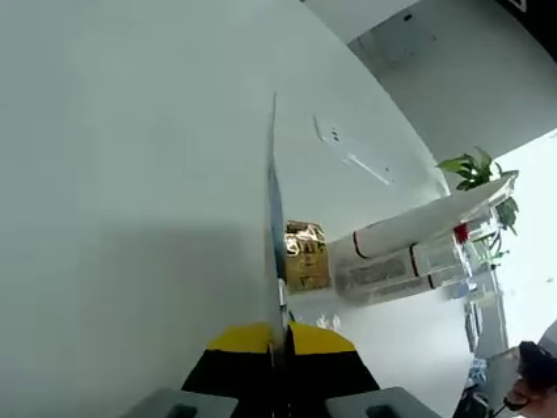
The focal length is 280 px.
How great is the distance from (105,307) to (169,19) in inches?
10.55

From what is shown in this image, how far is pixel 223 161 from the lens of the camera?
0.212 m

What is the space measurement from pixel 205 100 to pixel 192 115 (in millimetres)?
27

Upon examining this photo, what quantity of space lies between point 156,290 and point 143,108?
12.4 centimetres

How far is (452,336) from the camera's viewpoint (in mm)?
587

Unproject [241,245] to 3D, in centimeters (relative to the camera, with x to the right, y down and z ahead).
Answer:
(-2.6, 2.6, 19.6)

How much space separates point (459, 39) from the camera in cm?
208.2

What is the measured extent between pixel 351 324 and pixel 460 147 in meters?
2.504

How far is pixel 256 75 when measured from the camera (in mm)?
297

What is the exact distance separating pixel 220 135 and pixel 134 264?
0.128m

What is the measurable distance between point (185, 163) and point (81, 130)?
77mm

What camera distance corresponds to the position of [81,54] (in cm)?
13.9

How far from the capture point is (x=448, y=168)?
0.964m

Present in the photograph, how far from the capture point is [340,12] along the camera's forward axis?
79.50 inches

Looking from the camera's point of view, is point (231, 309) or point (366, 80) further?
point (366, 80)

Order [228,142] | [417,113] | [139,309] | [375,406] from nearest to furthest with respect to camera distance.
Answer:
[375,406] → [139,309] → [228,142] → [417,113]

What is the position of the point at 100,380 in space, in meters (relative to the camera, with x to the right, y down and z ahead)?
(-0.086, 0.085, 0.095)

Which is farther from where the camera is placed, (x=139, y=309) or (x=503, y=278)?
(x=503, y=278)

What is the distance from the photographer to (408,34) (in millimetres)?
2497

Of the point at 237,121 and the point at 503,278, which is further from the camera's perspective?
the point at 503,278

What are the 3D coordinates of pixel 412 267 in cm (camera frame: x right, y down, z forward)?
(10.9, 4.9, 20.4)

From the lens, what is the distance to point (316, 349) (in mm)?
85

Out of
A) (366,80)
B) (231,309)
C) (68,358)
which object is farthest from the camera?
(366,80)
